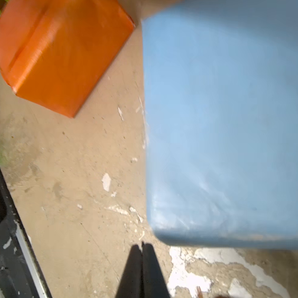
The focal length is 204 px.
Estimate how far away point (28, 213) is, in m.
0.266
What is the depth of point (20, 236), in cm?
26.2
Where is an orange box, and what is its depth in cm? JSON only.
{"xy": [58, 53], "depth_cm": 20.4}
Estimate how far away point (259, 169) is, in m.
0.082
